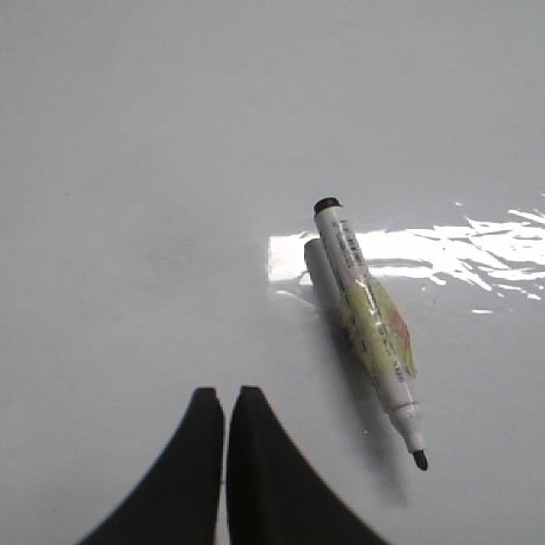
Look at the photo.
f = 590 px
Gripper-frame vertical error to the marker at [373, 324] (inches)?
The gripper's vertical error to the marker at [373, 324], expressed in its own frame, is 1.8 inches down.

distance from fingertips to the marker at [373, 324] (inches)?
From the end effector fingertips to the marker at [373, 324] it is 6.3 inches.

